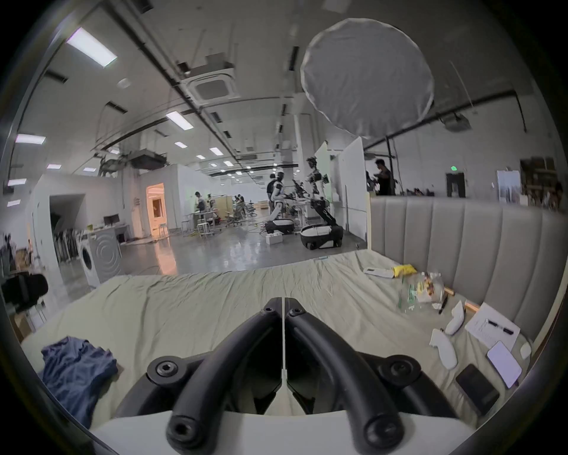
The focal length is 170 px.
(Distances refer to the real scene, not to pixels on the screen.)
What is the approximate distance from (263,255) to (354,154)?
2.34 meters

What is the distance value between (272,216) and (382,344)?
12.675ft

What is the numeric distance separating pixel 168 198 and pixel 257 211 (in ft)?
12.91

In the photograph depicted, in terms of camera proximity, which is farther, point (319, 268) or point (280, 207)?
point (280, 207)

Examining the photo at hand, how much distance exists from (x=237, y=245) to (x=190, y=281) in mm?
2858

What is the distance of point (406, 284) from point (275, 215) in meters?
3.66

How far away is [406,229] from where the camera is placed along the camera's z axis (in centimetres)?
67.4

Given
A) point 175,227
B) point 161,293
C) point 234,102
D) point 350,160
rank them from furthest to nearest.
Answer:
point 175,227
point 234,102
point 350,160
point 161,293

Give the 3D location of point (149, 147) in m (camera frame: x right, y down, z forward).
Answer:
(-5.524, -3.271, 4.891)

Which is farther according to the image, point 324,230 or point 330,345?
point 324,230

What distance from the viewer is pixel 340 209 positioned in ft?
12.13

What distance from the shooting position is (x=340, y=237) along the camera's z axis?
264.9 centimetres

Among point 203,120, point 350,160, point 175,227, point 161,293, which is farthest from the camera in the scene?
point 175,227

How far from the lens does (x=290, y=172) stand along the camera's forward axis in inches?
279.62

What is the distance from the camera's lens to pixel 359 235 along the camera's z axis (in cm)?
281.7

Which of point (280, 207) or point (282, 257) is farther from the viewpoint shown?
point (280, 207)

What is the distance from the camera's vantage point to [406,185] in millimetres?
6551

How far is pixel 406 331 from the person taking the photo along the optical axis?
1.085ft

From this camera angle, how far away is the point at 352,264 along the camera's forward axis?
0.85 m

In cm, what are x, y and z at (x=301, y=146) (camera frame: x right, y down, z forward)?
(63.9, -292.0, 560.8)

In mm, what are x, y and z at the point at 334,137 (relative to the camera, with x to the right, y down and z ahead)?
(2011, -3625, 5965)

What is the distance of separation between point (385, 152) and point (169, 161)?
10.70 meters

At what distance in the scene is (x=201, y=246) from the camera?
3.82m
